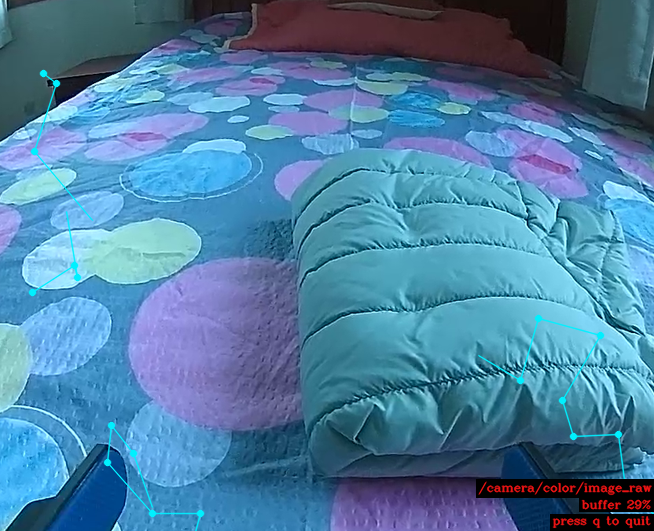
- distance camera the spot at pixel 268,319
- 34.4 centimetres
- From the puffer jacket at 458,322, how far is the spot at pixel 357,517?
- 11.0 centimetres
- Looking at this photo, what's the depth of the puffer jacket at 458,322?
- 23.0 centimetres
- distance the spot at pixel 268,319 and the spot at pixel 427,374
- 15.9 centimetres
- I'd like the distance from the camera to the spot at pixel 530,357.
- 21.0 centimetres
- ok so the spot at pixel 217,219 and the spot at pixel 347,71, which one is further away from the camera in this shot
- the spot at pixel 347,71
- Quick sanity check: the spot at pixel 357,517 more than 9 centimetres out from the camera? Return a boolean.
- true
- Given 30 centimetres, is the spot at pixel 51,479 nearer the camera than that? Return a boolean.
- true
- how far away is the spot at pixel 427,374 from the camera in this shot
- 21.2 centimetres
